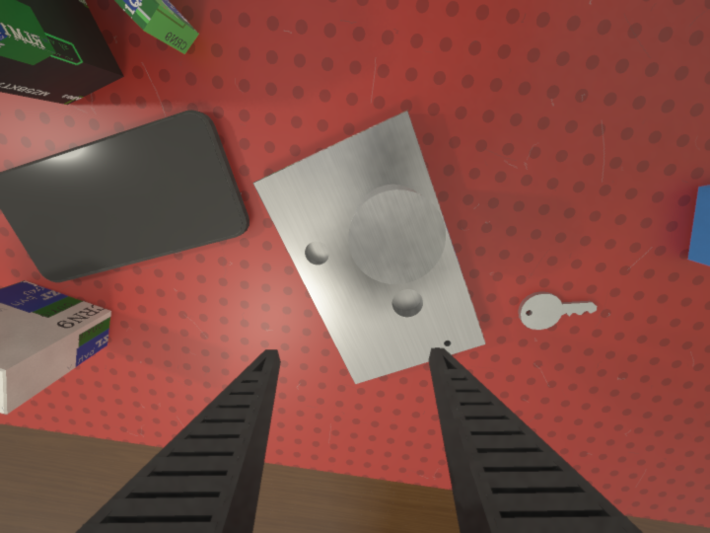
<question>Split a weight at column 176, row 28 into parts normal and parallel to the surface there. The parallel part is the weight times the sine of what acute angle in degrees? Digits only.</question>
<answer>90</answer>
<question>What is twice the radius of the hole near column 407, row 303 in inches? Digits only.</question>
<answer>0.7</answer>
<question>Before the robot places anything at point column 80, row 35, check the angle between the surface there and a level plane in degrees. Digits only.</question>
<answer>90</answer>
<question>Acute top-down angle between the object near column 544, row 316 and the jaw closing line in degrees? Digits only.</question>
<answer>24</answer>
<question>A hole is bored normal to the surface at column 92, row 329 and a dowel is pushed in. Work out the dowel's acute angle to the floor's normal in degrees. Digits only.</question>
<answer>90</answer>
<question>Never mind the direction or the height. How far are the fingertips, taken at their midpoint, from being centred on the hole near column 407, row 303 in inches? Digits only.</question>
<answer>1.1</answer>
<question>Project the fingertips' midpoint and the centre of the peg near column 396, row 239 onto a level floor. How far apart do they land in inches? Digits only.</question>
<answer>1.8</answer>
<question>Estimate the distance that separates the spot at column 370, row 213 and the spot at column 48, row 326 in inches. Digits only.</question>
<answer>8.1</answer>
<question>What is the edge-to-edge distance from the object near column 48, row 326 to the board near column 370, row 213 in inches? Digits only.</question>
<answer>5.5</answer>
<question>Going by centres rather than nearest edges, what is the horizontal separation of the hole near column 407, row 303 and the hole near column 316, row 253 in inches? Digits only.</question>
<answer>2.4</answer>
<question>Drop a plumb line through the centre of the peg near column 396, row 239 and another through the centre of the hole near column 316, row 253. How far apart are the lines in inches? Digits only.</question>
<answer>1.8</answer>
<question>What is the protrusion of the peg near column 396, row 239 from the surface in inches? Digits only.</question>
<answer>1.4</answer>
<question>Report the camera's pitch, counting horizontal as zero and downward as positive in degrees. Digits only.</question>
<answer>71</answer>
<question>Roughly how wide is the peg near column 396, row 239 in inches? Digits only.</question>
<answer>1.7</answer>
